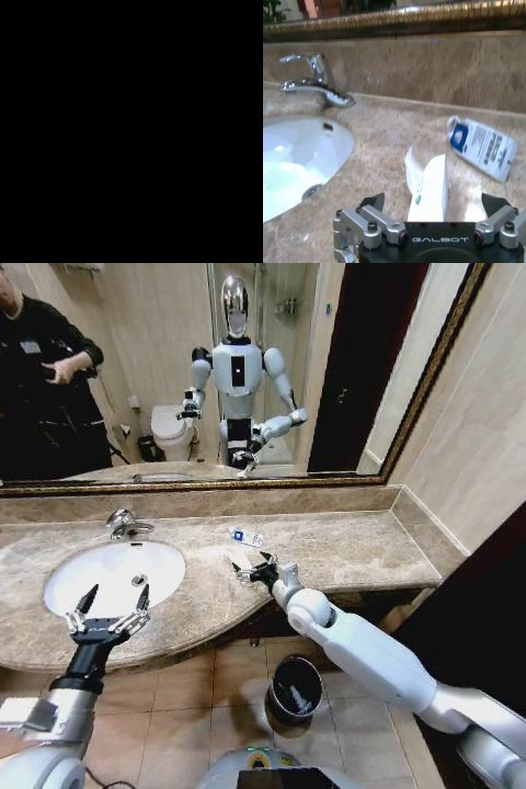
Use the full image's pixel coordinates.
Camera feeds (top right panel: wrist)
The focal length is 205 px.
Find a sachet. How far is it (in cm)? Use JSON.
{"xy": [484, 146], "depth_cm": 32.1}
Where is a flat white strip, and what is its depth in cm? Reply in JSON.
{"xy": [428, 186], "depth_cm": 25.5}
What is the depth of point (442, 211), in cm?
23.2
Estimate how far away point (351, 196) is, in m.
0.314
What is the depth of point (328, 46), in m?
0.645
